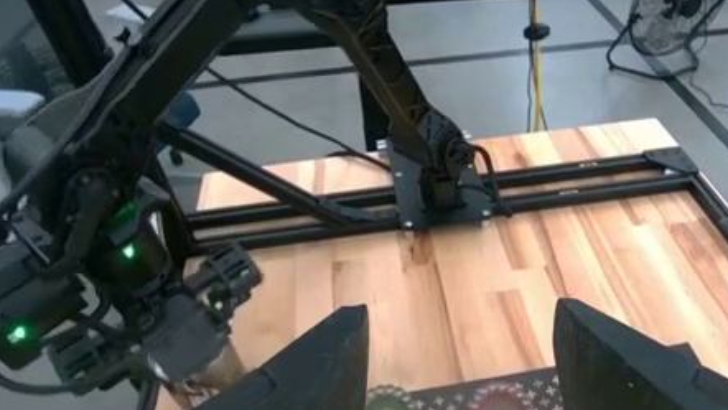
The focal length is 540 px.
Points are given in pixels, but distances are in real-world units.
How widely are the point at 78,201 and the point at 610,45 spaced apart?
2951 millimetres

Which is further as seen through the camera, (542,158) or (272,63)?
(272,63)

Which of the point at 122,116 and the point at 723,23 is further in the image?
the point at 723,23

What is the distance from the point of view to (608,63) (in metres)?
2.681

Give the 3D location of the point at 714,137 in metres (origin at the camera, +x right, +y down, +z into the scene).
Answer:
(1.505, -0.293, 2.155)

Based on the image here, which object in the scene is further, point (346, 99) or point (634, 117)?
point (346, 99)

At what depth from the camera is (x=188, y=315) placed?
0.448 meters

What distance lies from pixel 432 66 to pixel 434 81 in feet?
0.512

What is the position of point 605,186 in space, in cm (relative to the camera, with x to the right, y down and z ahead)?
(35.3, -2.7, 74.9)

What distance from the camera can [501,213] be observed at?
74.0cm

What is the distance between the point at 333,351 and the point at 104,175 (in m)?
0.335

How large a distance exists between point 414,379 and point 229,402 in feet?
1.777

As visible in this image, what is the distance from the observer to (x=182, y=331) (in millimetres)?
443

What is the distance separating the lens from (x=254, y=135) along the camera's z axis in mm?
2486

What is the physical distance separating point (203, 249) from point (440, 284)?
0.329 metres

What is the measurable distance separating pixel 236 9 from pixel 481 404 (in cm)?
32.0

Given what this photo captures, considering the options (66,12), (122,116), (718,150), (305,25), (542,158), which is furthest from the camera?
(718,150)

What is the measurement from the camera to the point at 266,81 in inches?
113.86

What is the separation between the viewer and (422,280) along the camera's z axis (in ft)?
2.219

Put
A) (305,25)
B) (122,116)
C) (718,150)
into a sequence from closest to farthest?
(122,116) → (305,25) → (718,150)

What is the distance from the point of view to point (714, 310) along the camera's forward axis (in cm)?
58.7

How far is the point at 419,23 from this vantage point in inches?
126.43

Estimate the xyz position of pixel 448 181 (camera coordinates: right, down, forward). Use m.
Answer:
(0.115, -0.030, 0.708)
